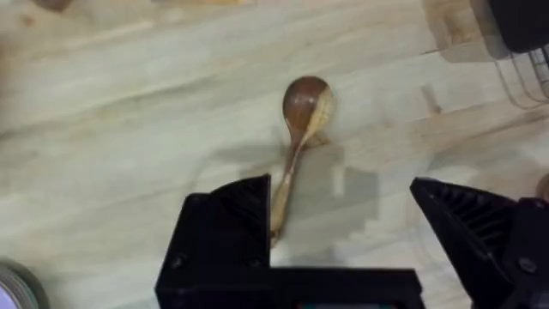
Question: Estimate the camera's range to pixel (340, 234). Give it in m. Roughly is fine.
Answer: ~0.44 metres.

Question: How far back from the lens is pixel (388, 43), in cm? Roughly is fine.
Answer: ~45 centimetres.

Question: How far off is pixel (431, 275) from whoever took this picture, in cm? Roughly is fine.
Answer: ~43 centimetres.

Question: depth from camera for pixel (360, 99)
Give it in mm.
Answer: ~449 millimetres.

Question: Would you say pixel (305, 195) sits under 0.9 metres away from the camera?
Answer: Yes.

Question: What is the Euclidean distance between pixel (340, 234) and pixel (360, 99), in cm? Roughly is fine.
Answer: ~19 centimetres.

